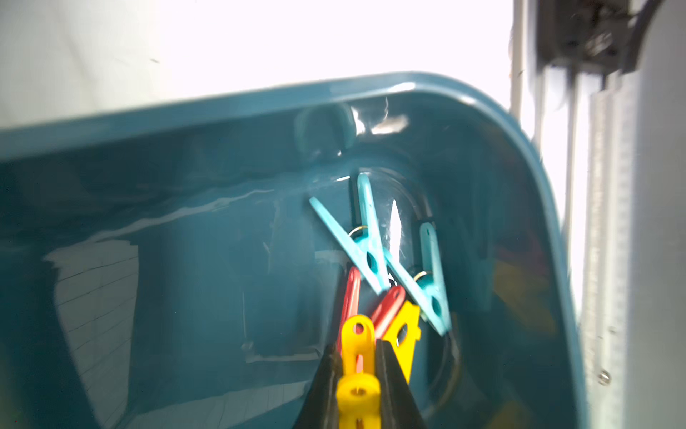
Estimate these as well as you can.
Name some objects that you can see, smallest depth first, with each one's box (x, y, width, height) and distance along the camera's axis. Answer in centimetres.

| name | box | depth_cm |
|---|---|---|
| teal clothespin | [309, 173, 81, 122] | 12.2 |
| red clothespin | [370, 285, 36, 54] | 12.3 |
| red clothespin | [337, 266, 24, 87] | 12.3 |
| teal clothespin | [384, 222, 68, 114] | 12.7 |

